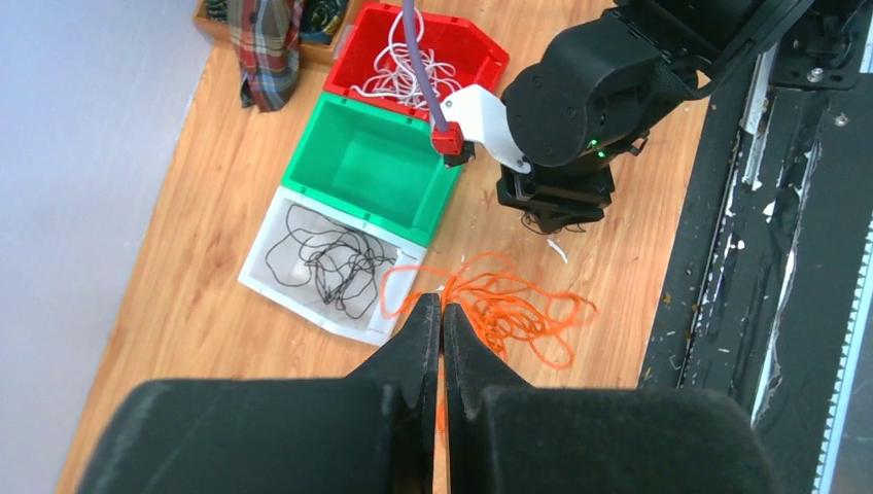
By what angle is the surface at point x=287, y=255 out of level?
Roughly 60 deg
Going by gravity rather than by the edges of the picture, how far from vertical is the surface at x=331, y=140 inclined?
Roughly 0 deg
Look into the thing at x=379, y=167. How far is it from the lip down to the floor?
Roughly 0.078 m
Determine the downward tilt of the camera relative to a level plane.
Roughly 69 deg
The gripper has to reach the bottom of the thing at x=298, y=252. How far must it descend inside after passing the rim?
Roughly 0.076 m
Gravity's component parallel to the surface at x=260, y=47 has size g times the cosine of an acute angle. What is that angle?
Roughly 52 deg
